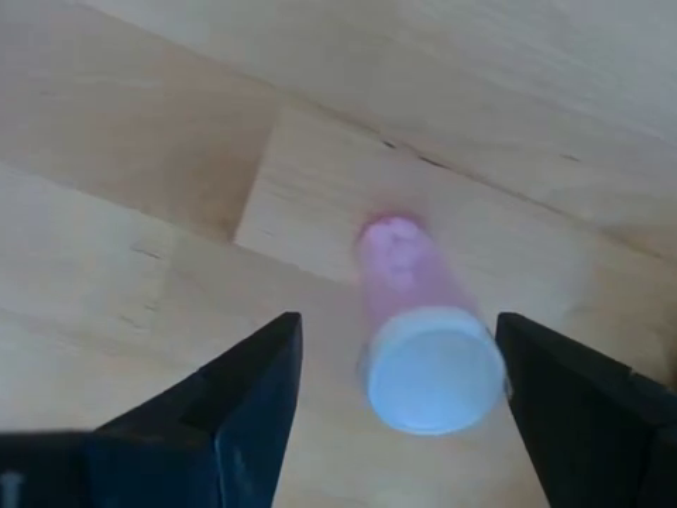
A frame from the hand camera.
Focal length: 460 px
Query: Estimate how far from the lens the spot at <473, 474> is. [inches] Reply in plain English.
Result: The spot at <473, 474> lies at roughly 7.5 in from the camera.
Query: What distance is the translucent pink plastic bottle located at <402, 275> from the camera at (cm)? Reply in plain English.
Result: The z-distance from the camera to the translucent pink plastic bottle located at <402, 275> is 10.8 cm.
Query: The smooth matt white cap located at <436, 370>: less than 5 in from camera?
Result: yep
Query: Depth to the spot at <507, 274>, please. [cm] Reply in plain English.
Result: The spot at <507, 274> sits 14.7 cm from the camera.
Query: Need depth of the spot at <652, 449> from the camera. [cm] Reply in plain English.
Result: The spot at <652, 449> is at a depth of 5.8 cm.
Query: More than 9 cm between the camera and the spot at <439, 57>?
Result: yep
